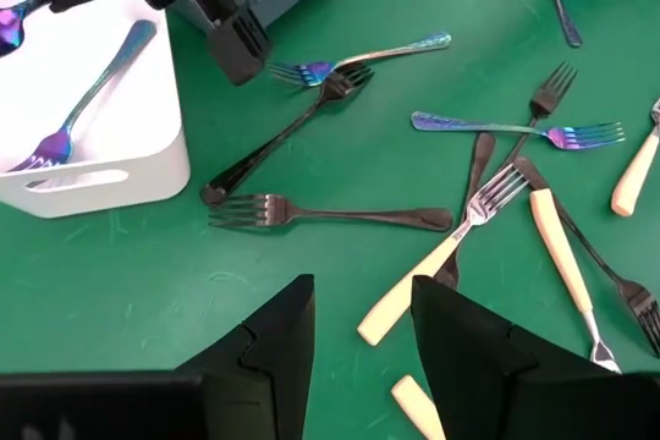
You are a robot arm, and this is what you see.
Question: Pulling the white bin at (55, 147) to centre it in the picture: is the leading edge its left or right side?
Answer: right

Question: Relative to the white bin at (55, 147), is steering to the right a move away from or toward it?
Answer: away from

